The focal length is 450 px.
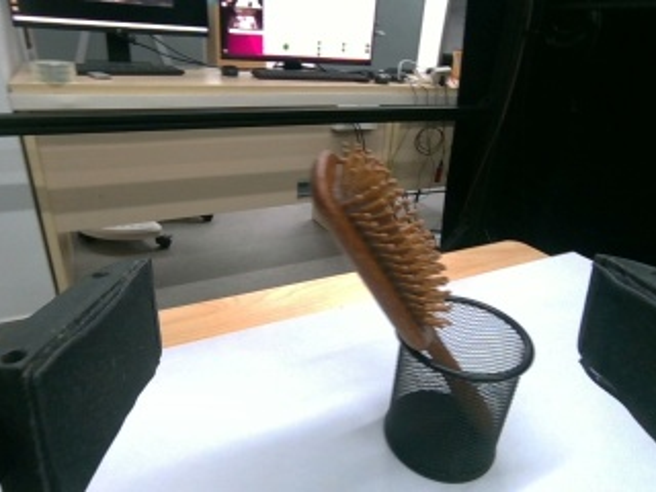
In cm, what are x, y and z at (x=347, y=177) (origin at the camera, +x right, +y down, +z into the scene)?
(1.0, -3.7, 23.7)

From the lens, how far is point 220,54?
159.5 cm

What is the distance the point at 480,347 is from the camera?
335 mm

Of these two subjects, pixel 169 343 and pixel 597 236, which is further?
pixel 597 236

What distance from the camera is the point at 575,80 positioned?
4.604 ft

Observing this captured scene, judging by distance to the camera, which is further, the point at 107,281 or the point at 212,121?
the point at 212,121

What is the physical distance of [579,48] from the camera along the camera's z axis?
1.351 m

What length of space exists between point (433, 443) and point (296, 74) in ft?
4.845

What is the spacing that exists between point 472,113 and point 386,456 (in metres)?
1.265

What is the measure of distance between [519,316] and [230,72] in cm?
134.4

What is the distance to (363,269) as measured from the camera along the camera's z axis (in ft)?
0.775

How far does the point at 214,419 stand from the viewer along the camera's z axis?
33.8 cm

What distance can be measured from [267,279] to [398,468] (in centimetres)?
143.2

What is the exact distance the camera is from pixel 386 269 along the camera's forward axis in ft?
0.793

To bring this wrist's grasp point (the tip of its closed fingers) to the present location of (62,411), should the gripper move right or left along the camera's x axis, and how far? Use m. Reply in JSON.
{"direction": "left", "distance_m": 0.045}

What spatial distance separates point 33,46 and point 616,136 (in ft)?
6.791

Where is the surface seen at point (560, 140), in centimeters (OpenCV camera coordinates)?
(77.4, -35.2, 148.8)

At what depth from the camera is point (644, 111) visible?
124.5cm

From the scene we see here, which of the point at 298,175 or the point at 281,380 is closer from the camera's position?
the point at 281,380

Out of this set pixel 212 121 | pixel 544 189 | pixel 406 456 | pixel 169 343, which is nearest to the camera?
pixel 406 456

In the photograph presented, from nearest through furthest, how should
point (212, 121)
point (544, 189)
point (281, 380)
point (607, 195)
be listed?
point (281, 380) < point (212, 121) < point (607, 195) < point (544, 189)

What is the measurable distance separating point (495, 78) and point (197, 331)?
4.244 feet

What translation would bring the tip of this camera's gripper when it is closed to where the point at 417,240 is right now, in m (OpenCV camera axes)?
(0.041, -0.009, 0.134)

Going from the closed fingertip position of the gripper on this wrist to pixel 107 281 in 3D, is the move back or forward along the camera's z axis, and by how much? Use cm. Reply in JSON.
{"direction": "back", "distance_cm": 3.4}

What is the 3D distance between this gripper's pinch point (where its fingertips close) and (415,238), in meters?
0.139

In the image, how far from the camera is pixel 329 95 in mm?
1463

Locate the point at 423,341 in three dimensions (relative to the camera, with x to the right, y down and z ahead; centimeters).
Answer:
(5.6, 5.6, 26.3)
